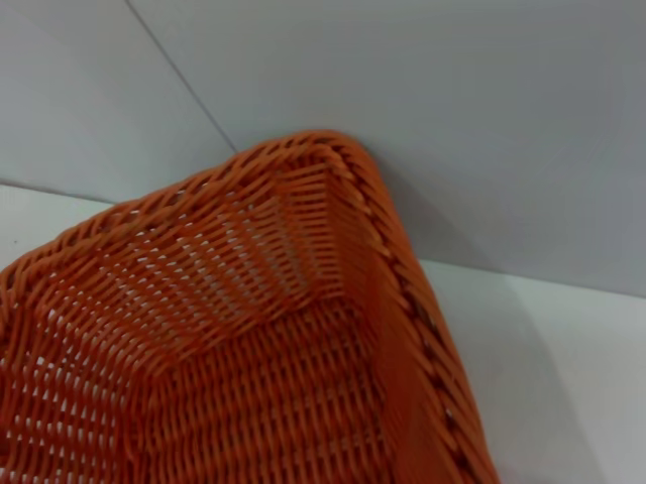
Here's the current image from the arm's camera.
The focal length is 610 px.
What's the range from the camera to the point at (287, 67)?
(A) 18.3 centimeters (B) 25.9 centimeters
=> B
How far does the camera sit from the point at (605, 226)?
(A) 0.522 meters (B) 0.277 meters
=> B
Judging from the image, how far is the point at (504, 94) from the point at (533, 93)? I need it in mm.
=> 11 millimeters
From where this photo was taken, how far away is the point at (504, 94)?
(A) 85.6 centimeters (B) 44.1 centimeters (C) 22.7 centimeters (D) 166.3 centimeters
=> C
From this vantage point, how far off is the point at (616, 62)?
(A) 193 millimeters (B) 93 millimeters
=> A
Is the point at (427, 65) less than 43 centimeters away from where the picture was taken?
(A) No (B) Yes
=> B
